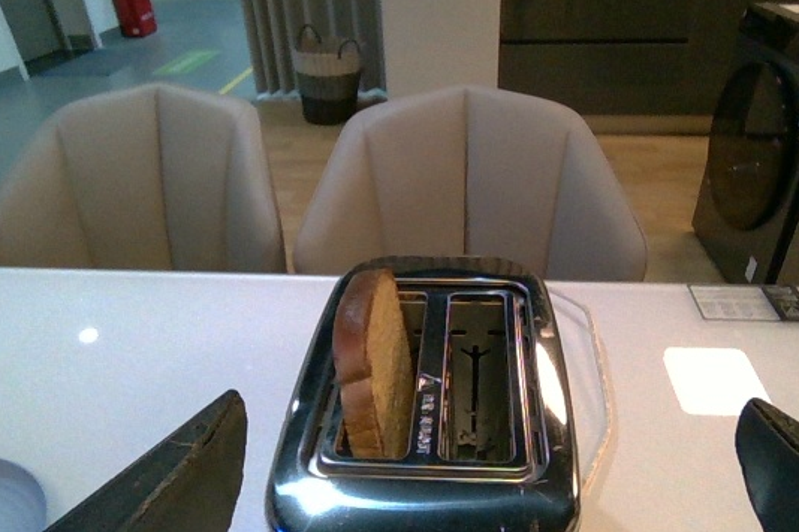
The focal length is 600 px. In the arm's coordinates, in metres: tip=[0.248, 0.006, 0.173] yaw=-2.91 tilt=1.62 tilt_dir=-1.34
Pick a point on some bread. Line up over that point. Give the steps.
Bread: at (374, 366)
Where the gripper would land: below the picture
Error right in the picture ≈ -0.046 m
Error up in the picture ≈ 0.181 m
Picture right, in the arm's axes = (cos(yaw), sin(yaw)) = (cos(-2.91), sin(-2.91)) = (-0.973, -0.230)
Picture up, in the arm's axes = (-sin(yaw), cos(yaw)) = (0.230, -0.973)
Move = error right × picture right + error up × picture up = -0.046 × (-0.973, -0.230) + 0.181 × (0.230, -0.973) = (0.086, -0.166) m
Target = tip + move = (0.248, 0.006) + (0.086, -0.166) = (0.334, -0.160) m
Distance to move = √(0.086² + (-0.166)²) = 0.187 m
Lined up to begin with (within 0.02 m)? 0.187 ≥ 0.02, so no
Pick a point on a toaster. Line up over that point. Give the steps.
Toaster: at (428, 471)
Where the gripper would land: below the picture
Error right in the picture ≈ -0.017 m
Error up in the picture ≈ 0.131 m
Picture right, in the arm's axes = (cos(yaw), sin(yaw)) = (cos(-2.91), sin(-2.91)) = (-0.973, -0.230)
Picture up, in the arm's axes = (-sin(yaw), cos(yaw)) = (0.230, -0.973)
Move = error right × picture right + error up × picture up = -0.017 × (-0.973, -0.230) + 0.131 × (0.230, -0.973) = (0.047, -0.124) m
Target = tip + move = (0.248, 0.006) + (0.047, -0.124) = (0.295, -0.118) m
Distance to move = √(0.047² + (-0.124)²) = 0.133 m
Lined up to begin with (within 0.02 m)? 0.133 ≥ 0.02, so no
